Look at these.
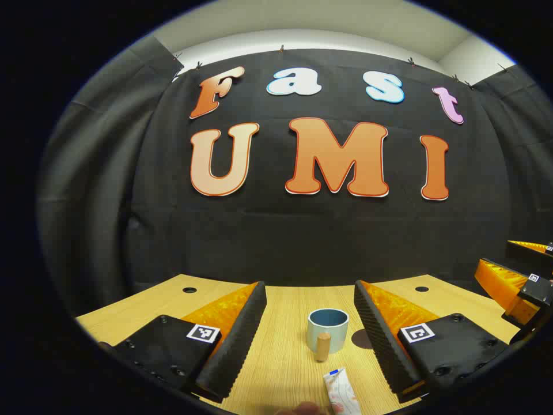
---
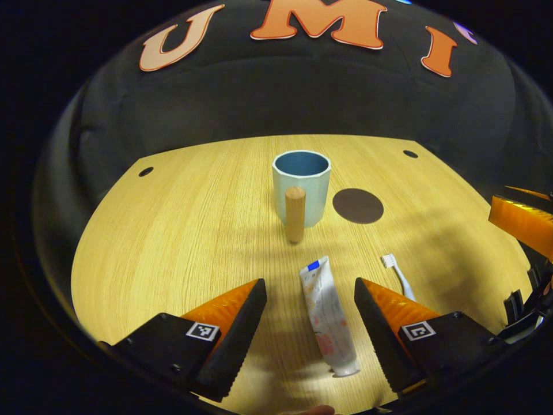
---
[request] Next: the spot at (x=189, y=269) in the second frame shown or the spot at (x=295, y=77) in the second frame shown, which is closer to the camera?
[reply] It looks like the spot at (x=189, y=269) in the second frame shown is nearer.
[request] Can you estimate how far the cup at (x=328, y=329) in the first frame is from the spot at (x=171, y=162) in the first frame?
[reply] That's roughly 920 millimetres.
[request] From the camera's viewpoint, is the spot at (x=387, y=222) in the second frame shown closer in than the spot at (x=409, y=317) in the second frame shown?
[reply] no
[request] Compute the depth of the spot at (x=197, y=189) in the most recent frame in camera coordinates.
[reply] Looks like 378 millimetres.
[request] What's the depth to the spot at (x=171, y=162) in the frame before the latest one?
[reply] Maybe 761 millimetres.
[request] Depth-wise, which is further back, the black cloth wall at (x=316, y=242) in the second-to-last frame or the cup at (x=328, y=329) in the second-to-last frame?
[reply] The black cloth wall is further.
